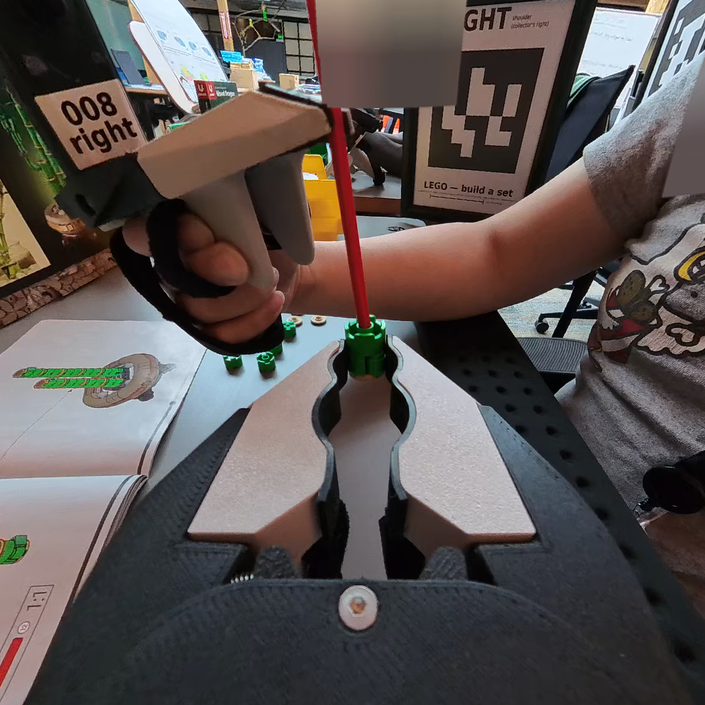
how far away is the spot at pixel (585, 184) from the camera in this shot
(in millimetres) around 289 mm
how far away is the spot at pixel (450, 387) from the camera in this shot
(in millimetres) around 101 mm
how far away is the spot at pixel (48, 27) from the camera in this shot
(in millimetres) around 159 mm
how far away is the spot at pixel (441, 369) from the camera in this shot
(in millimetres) around 297 mm
